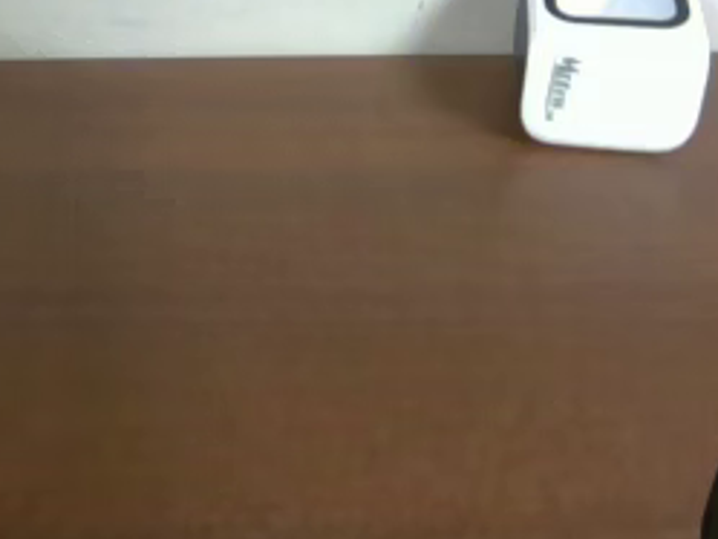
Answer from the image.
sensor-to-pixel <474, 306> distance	42 cm
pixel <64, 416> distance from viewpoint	34 cm
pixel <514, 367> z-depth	38 cm
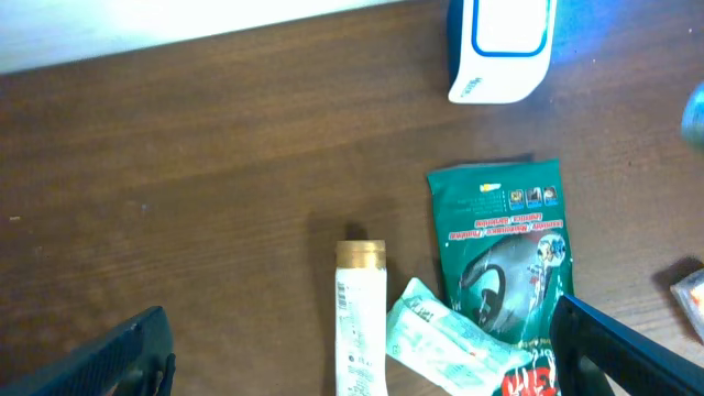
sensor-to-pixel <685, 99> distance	42 cm
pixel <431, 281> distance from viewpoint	38 cm
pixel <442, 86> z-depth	40 cm
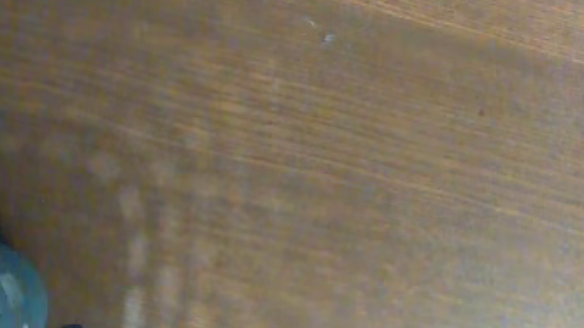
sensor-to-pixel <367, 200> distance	34 cm
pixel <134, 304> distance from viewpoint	36 cm
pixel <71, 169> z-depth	36 cm
